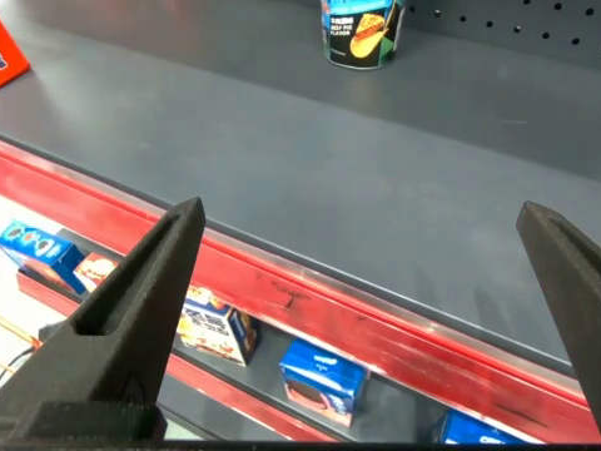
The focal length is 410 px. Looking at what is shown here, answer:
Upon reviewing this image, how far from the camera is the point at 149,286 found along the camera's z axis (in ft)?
0.29

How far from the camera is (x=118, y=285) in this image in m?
0.09

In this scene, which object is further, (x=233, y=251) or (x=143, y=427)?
(x=233, y=251)

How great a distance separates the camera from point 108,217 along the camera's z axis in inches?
10.93

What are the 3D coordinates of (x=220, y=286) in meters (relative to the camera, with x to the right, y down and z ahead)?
(-0.048, 0.038, 0.260)

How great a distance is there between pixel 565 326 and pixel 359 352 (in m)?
0.15

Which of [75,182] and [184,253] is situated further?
[75,182]

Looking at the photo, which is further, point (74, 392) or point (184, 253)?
point (184, 253)

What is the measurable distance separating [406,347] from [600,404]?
0.13 m

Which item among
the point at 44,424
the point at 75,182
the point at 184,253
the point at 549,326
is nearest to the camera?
the point at 44,424

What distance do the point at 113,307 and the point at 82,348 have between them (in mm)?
14

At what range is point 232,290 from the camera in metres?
0.26

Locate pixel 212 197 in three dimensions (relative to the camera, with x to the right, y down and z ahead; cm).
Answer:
(-5.5, -1.8, 26.7)

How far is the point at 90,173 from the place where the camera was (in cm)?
29.0

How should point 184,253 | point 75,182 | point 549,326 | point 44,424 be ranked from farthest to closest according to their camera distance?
point 75,182 → point 549,326 → point 184,253 → point 44,424

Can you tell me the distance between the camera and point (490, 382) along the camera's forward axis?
195mm

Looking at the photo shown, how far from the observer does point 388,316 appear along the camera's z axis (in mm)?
208

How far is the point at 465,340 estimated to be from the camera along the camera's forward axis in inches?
7.72

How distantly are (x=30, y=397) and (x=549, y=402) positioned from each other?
204 mm

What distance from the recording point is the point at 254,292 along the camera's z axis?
248 millimetres

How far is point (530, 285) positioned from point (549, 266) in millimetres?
126

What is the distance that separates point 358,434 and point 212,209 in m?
0.38

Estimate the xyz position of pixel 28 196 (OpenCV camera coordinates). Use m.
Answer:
(-0.193, -0.021, 0.312)
